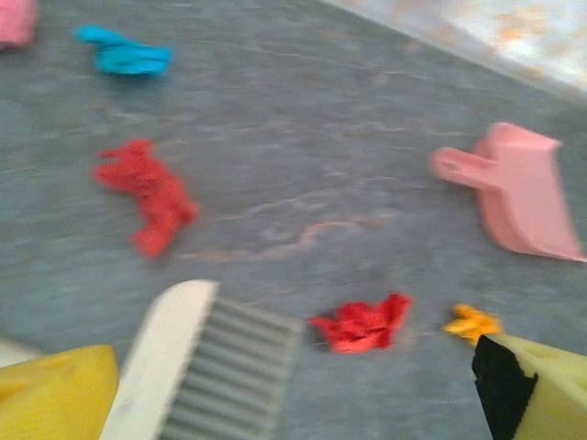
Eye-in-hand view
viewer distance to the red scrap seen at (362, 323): 24.6 centimetres
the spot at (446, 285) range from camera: 31.1 centimetres
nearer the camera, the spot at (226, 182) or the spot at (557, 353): the spot at (557, 353)
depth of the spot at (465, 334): 28.7 centimetres
